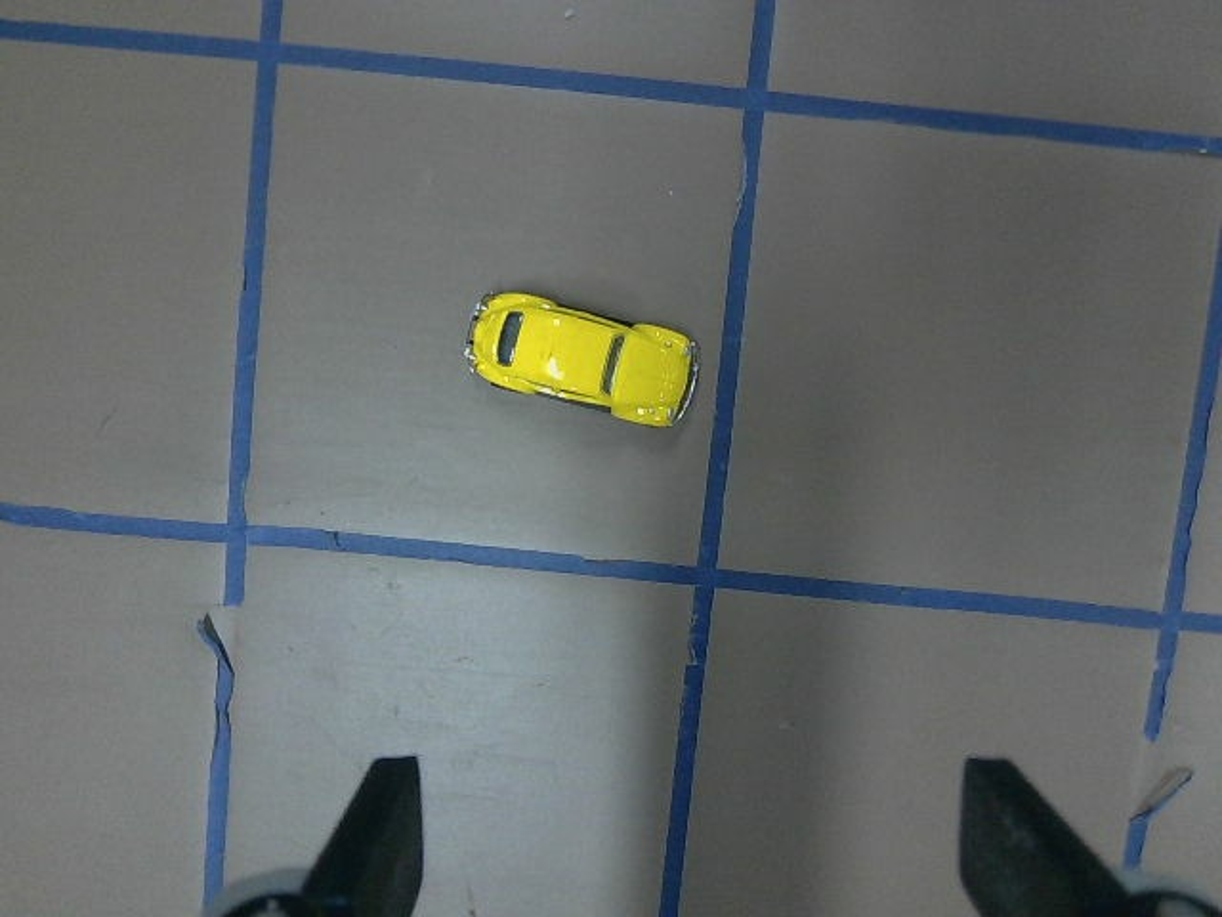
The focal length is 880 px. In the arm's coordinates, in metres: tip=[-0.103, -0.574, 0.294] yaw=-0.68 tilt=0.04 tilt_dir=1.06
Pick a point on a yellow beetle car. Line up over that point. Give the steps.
Yellow beetle car: at (531, 344)
Spot straight below the gripper: (644, 535)
Offset right in the image ≈ -0.055 m
Offset up in the image ≈ 0.096 m
Image right, in the arm's axes = (cos(yaw), sin(yaw)) = (cos(-0.68), sin(-0.68)) = (0.778, -0.629)
Image up, in the arm's axes = (-sin(yaw), cos(yaw)) = (0.629, 0.778)
Move = offset right × image right + offset up × image up = -0.055 × (0.778, -0.629) + 0.096 × (0.629, 0.778) = (0.018, 0.109) m
New position = tip + move = (-0.103, -0.574) + (0.018, 0.109) = (-0.085, -0.465) m
Distance to move = √(0.018² + 0.109²) = 0.110 m
Lined up before the move (within 0.02 m)? 0.110 ≥ 0.02, so no
